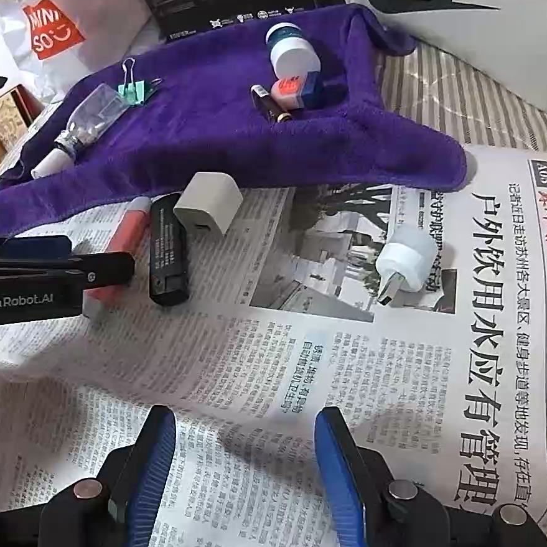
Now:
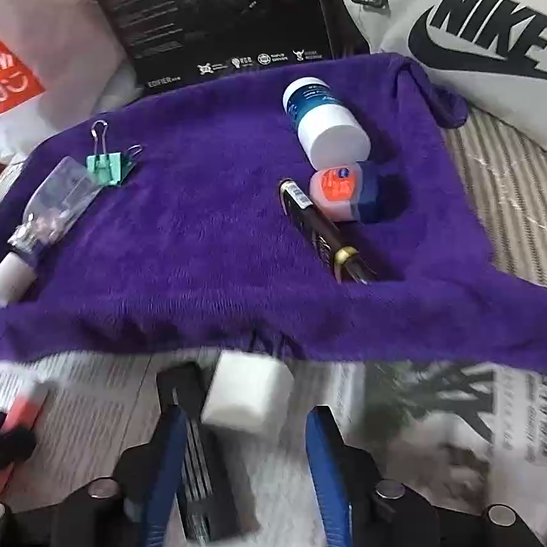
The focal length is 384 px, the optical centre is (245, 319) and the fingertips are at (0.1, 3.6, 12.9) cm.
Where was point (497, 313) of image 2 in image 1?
[379, 139]
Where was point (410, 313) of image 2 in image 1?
[317, 140]
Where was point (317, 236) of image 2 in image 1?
[269, 112]
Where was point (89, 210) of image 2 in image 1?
[118, 122]
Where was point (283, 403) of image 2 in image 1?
[233, 203]
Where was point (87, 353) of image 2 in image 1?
[108, 202]
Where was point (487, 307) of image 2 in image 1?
[371, 134]
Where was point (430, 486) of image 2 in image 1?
[337, 258]
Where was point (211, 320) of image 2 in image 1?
[194, 160]
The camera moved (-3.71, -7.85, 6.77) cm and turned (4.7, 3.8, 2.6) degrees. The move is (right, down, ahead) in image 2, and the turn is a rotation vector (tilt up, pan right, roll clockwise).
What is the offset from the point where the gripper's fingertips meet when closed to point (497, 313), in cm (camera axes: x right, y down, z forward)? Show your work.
In image 1: (379, 139)
Lens distortion: too large to triangulate
Depth by eye ≈ 11.1 cm
Right of the camera ≈ 8.6 cm
Down from the camera ≈ -0.2 cm
Offset = (right, down, depth) - fingertips = (8.6, -0.2, 11.1) - (0.1, 3.6, 12.9) = (8.5, -3.8, -1.8) cm
Between the fingers? no
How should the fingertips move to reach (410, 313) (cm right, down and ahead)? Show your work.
In image 1: (317, 140)
Lens distortion: too large to triangulate
Depth by eye ≈ 12.3 cm
Right of the camera ≈ 5.7 cm
Down from the camera ≈ -0.2 cm
Offset = (right, down, depth) - fingertips = (5.7, -0.2, 12.3) - (0.1, 3.6, 12.9) = (5.6, -3.8, -0.6) cm
Between the fingers? no
